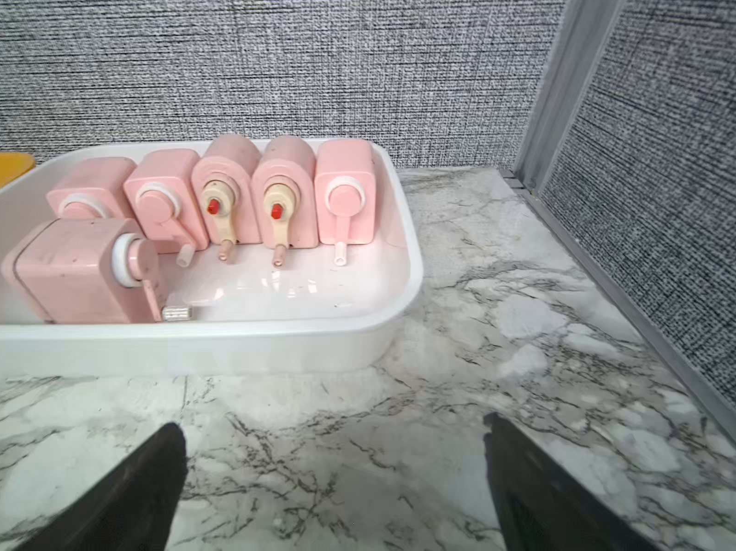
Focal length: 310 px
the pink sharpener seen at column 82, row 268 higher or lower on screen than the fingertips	Higher.
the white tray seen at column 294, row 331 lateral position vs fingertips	Left by 0.021 m.
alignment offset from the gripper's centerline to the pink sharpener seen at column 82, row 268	Left by 0.156 m, then up by 0.002 m.
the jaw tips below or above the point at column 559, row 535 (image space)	Above.
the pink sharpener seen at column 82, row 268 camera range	0.190 m.
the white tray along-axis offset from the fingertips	0.064 m.
